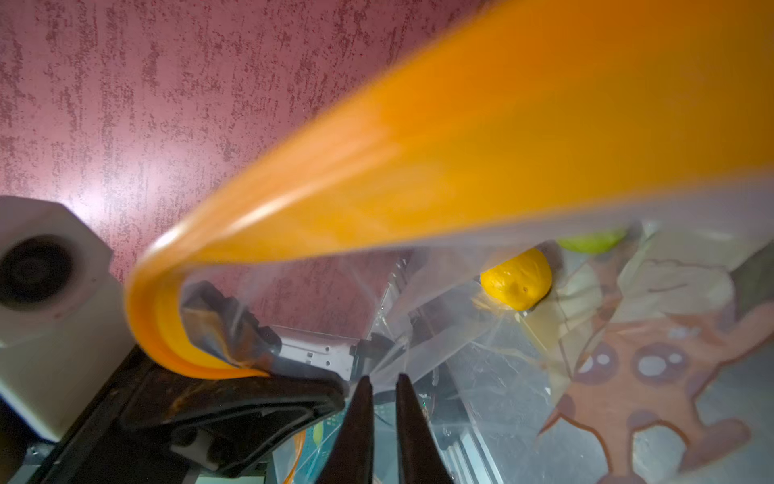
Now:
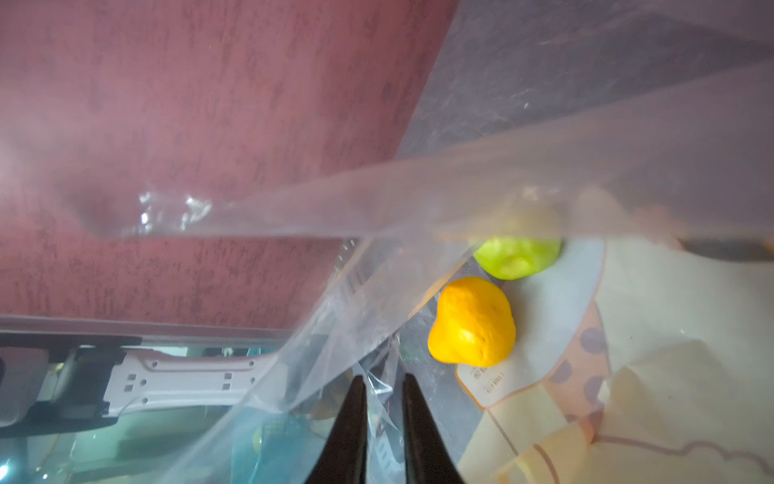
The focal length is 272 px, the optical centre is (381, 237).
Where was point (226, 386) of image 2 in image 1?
[308, 362]
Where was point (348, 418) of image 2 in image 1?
on the gripper
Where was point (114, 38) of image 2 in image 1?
[243, 111]
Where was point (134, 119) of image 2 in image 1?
[249, 164]
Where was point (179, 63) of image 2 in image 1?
[281, 124]
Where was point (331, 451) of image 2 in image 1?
on the gripper
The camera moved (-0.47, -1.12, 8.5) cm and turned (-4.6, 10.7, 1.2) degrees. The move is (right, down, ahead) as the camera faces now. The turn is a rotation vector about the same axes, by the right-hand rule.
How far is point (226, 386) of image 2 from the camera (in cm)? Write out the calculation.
In image 1: (308, 362)
Lens distortion: small, but non-square pixels can throw off triangulation
Depth ≈ 31.3 cm
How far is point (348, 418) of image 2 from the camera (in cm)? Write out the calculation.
In image 1: it moves with the camera, so can't triangulate
Depth ≈ 7.4 cm
